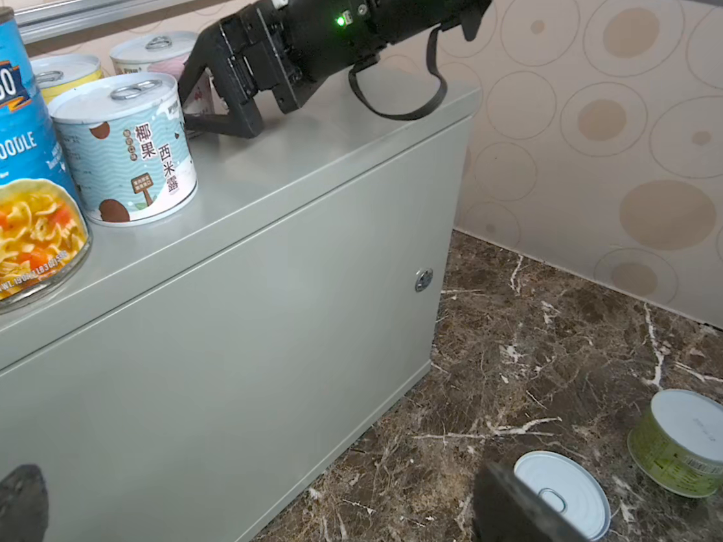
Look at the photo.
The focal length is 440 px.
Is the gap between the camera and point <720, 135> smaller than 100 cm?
Yes
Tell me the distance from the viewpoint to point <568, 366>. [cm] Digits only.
64.5
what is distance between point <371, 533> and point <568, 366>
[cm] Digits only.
33.6
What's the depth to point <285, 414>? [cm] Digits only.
38.8
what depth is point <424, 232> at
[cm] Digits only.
44.1
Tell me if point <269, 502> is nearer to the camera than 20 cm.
No
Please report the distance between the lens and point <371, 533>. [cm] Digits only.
46.4
